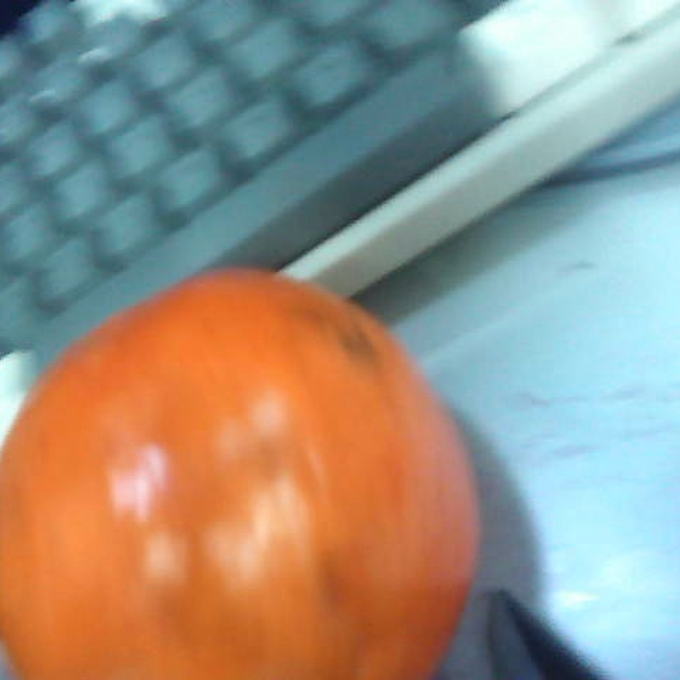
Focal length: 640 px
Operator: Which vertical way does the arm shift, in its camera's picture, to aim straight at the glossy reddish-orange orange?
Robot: Up.
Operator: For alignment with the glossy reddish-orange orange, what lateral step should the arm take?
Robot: 0.2 centimetres to the right.
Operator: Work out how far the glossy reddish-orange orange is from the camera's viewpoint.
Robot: Approx. 7.7 centimetres.
